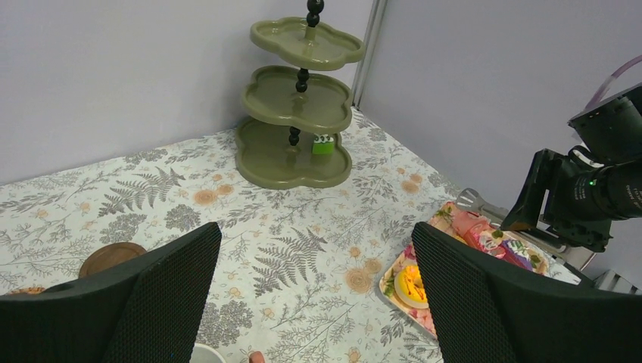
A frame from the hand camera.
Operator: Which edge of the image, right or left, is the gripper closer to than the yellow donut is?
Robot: left
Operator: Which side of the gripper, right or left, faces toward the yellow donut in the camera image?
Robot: right
